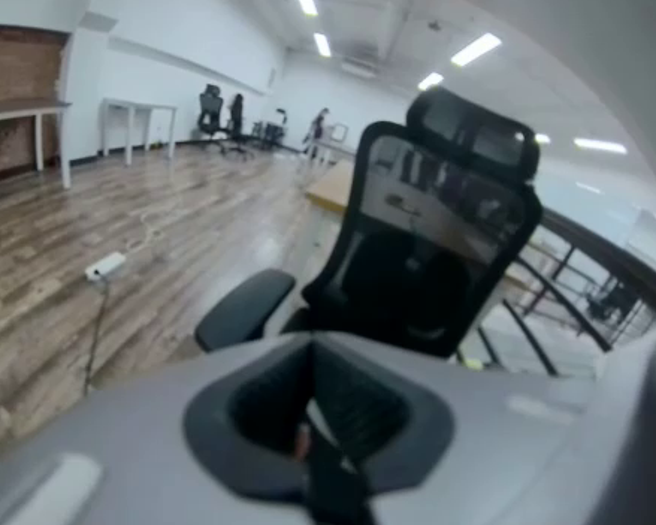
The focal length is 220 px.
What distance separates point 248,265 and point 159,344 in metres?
0.729

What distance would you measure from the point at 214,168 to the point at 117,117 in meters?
1.438

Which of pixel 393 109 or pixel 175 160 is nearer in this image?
pixel 175 160

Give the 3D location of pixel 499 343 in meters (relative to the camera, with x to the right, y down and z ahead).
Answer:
(1.454, 0.729, 1.672)

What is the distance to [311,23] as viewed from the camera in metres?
2.926

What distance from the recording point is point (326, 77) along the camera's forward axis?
4657 mm

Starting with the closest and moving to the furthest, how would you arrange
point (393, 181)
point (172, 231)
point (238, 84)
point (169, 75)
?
point (393, 181) < point (172, 231) < point (169, 75) < point (238, 84)

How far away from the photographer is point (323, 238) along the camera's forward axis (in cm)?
209.6

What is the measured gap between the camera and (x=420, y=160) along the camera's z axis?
501mm

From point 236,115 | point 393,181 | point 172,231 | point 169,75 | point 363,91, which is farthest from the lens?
point 363,91

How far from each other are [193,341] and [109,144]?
2.793 metres

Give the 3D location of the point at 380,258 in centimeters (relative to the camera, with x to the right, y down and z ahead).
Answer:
(13.2, -1.0, 56.5)

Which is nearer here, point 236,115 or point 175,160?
point 175,160

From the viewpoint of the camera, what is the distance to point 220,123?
3.389 m

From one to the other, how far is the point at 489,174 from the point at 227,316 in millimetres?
653

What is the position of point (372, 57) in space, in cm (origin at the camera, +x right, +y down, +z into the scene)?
(126.4, -508.0, 420.2)

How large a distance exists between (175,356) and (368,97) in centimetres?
635.2

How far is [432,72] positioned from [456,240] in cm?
585.1

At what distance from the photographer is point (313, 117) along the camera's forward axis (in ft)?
16.771

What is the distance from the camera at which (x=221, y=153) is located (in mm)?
3391

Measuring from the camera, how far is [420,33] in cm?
263.6

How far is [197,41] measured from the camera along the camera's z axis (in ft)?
6.488
